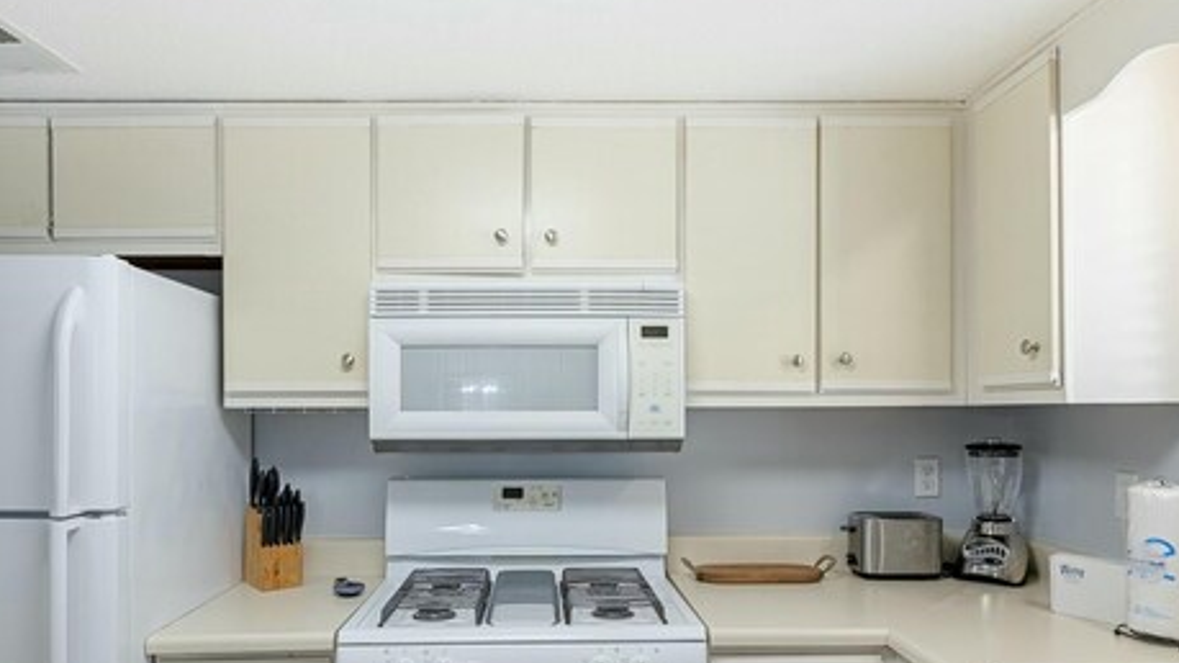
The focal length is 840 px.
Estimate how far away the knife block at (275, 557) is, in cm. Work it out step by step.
Opposite edges: (258, 509), (258, 591)
True size ≈ 22.3 cm
Size in the image = 591 − 509 = 82 px
Depth = focal length × true size ÷ size in the image = 840 × 22.3 ÷ 82 = 228.4 cm
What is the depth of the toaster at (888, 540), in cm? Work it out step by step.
Opposite edges: (846, 544), (944, 544)
True size ≈ 27.4 cm
Size in the image = 944 − 846 = 98 px
Depth = focal length × true size ÷ size in the image = 840 × 27.4 ÷ 98 = 234.9 cm
